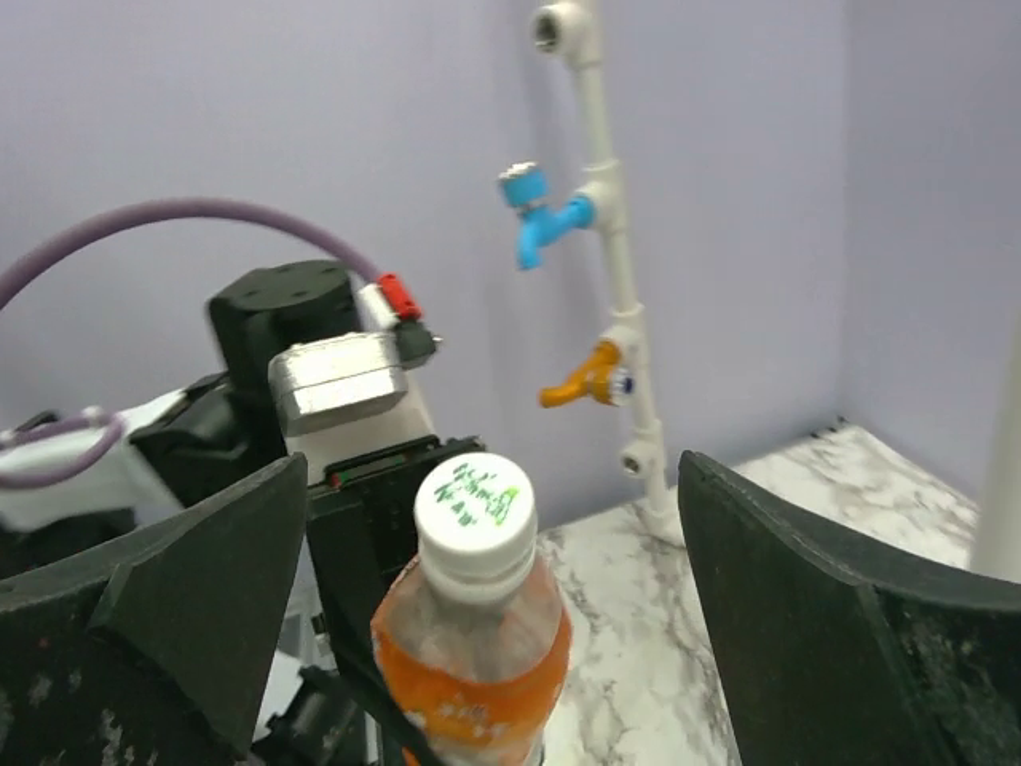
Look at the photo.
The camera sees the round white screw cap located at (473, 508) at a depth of 159 millimetres.
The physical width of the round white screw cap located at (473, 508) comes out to 30 millimetres.
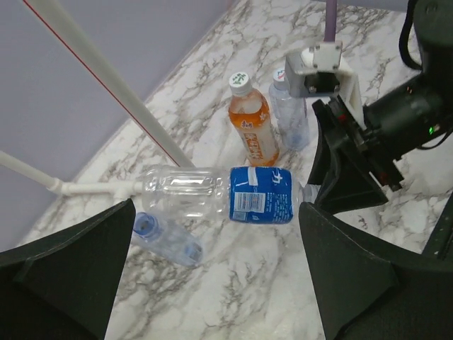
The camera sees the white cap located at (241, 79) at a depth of 382 millimetres.
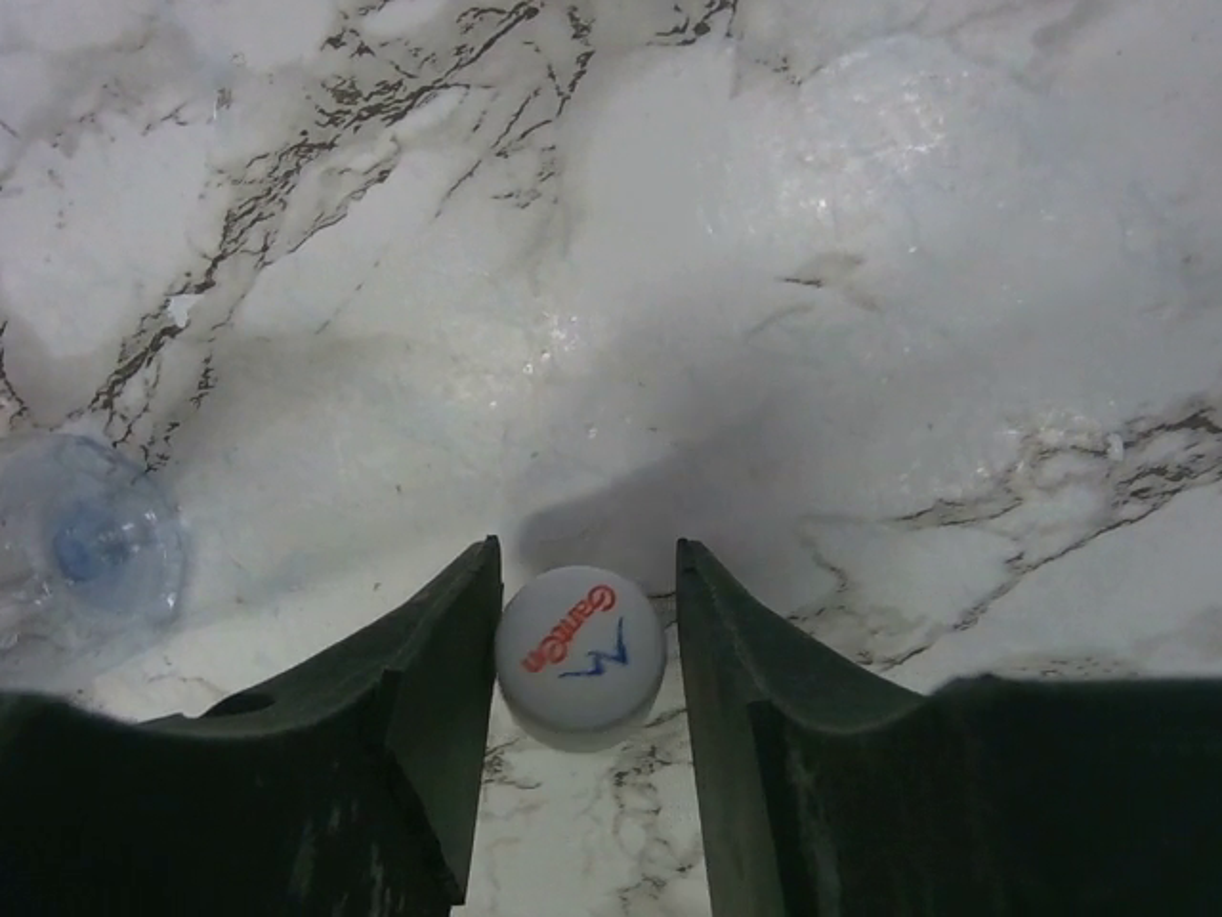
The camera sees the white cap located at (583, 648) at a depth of 131 millimetres.
